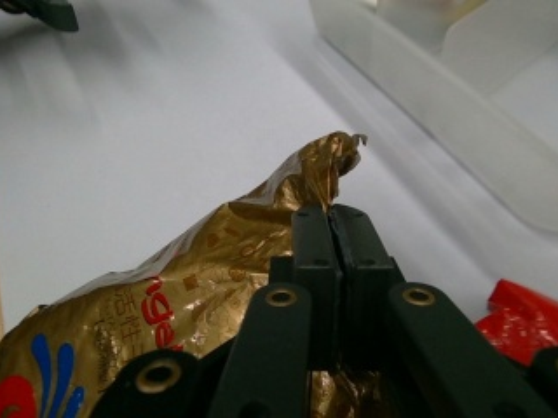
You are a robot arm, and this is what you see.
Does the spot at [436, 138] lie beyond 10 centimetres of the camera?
yes
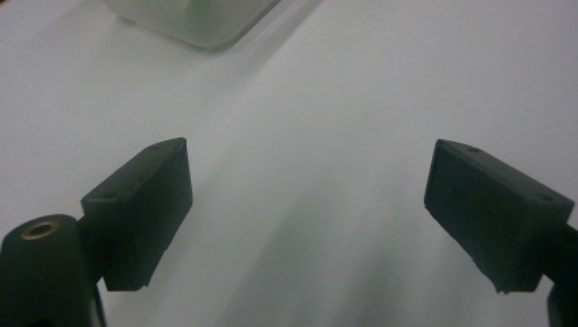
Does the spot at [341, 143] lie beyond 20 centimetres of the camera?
no
